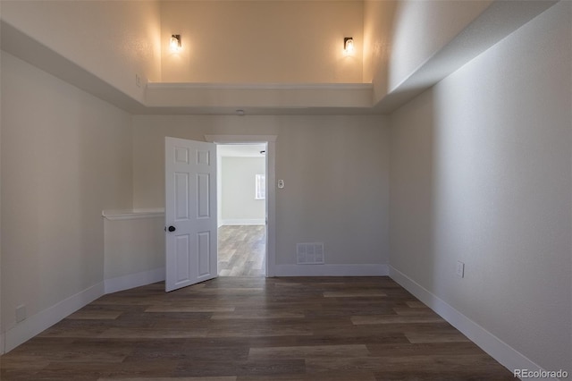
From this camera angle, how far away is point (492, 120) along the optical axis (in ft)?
7.38

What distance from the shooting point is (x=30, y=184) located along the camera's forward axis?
2516 millimetres

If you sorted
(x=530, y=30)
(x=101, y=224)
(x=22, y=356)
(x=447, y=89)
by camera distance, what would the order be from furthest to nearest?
(x=101, y=224) → (x=447, y=89) → (x=22, y=356) → (x=530, y=30)

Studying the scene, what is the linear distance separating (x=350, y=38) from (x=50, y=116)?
3.90m

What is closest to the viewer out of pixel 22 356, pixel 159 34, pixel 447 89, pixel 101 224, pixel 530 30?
pixel 530 30

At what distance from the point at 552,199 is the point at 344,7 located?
3788 mm

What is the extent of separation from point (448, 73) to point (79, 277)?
4.44 m

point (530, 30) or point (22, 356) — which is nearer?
point (530, 30)

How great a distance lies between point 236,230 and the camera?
29.5 feet

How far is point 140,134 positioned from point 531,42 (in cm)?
444

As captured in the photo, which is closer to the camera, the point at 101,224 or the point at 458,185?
the point at 458,185

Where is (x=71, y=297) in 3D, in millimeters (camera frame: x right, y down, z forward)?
(-2313, 1154, 3020)

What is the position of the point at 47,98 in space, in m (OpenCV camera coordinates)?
(-2.28, -0.88, 2.67)

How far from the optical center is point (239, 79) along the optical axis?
426cm

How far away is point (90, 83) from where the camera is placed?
2959 millimetres

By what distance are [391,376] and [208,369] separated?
1354 millimetres

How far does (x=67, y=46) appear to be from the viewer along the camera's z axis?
2398mm

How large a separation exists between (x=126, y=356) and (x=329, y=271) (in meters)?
2.83

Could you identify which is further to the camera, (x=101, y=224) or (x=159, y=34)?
(x=159, y=34)

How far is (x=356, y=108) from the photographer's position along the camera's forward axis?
3875mm

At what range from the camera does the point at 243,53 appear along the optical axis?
14.0ft

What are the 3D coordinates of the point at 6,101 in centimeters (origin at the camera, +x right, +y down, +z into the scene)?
(-229, -73, 229)

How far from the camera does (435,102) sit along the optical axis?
3.01 metres
